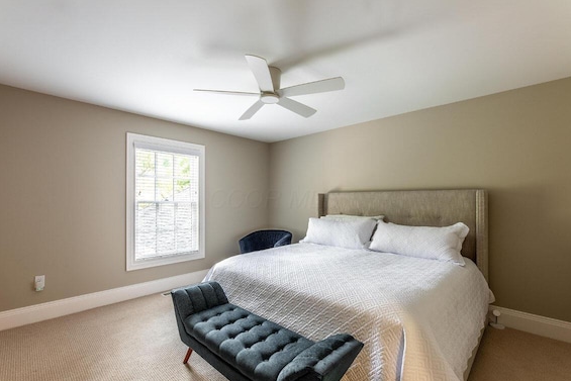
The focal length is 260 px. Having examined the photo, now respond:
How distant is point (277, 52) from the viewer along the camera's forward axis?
2018 millimetres

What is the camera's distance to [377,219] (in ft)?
11.2

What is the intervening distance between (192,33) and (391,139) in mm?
2770

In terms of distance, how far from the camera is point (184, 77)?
2398 millimetres

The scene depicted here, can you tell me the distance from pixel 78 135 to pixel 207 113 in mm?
1497

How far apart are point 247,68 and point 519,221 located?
3.03m

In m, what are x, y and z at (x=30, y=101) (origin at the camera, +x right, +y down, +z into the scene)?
(-2.66, -0.92, 2.63)

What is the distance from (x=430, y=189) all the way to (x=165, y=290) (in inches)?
148

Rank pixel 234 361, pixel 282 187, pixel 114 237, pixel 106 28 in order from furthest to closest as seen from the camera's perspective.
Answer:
pixel 282 187
pixel 114 237
pixel 106 28
pixel 234 361

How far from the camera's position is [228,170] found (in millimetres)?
4430

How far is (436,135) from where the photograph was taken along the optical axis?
325cm

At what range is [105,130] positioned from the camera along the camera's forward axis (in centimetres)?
313

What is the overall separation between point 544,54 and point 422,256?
188cm

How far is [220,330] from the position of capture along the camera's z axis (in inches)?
65.0

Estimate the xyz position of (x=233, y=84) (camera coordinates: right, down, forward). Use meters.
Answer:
(-0.51, -1.03, 2.56)

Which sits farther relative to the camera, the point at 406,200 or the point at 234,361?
the point at 406,200

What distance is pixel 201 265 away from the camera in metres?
4.04

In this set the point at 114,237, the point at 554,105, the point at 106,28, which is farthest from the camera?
the point at 114,237

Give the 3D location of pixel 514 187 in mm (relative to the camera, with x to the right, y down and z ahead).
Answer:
(2309, -24, 2750)

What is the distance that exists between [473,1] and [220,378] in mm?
2891

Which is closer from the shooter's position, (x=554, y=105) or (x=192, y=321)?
(x=192, y=321)

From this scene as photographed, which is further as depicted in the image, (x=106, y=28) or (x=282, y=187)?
(x=282, y=187)

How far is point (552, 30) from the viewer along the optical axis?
1.87 meters
